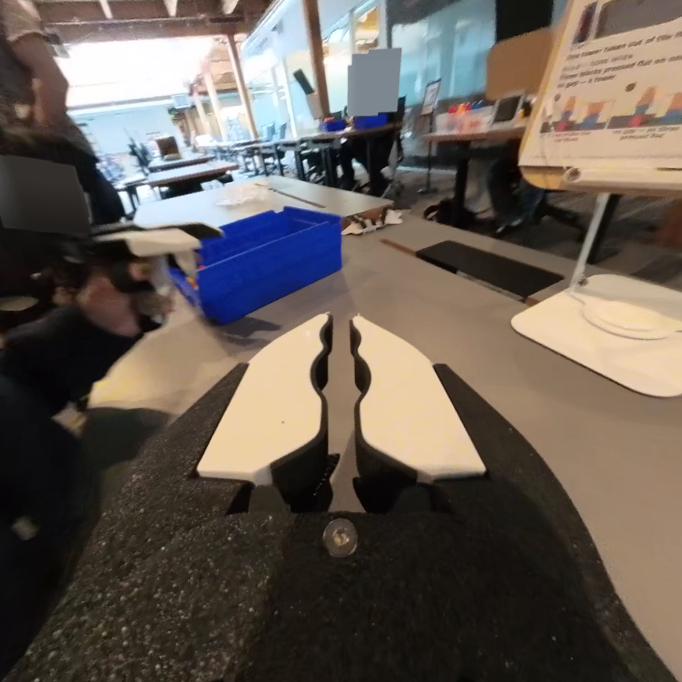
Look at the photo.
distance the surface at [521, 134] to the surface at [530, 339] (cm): 162.1
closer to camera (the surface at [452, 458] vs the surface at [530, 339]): surface at [452, 458]
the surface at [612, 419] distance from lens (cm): 25.8
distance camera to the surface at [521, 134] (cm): 142.1
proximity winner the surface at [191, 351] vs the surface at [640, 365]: surface at [640, 365]
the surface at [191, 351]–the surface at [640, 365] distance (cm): 55.1
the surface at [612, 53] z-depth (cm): 27.6
